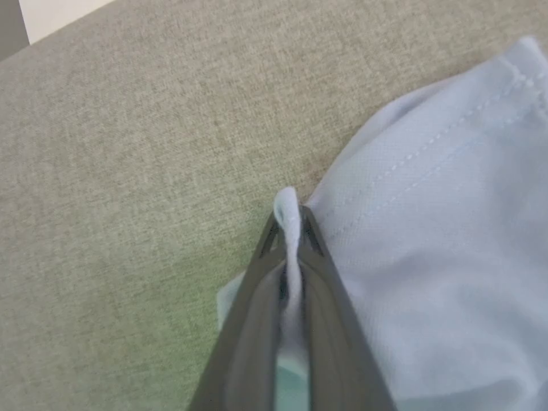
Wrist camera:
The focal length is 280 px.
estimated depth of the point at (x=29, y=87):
4.5 inches
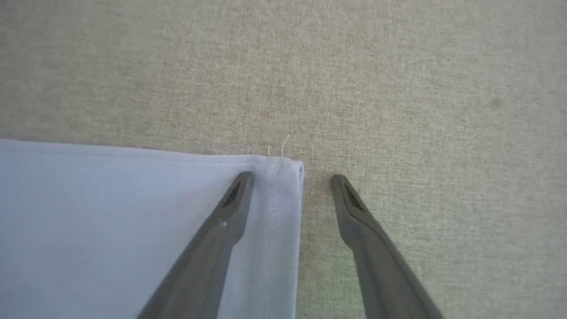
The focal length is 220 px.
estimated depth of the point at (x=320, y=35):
4.4 inches
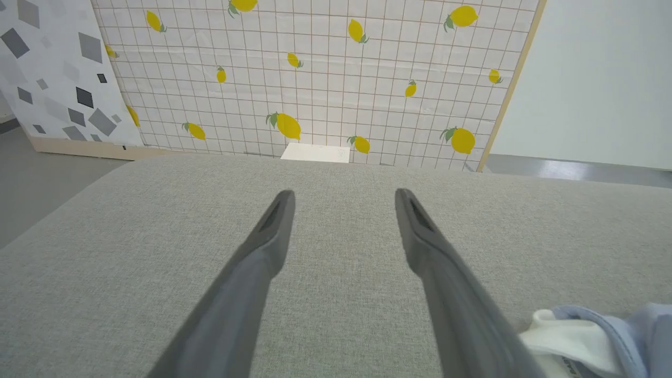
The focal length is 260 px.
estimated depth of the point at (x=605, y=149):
39.7 inches
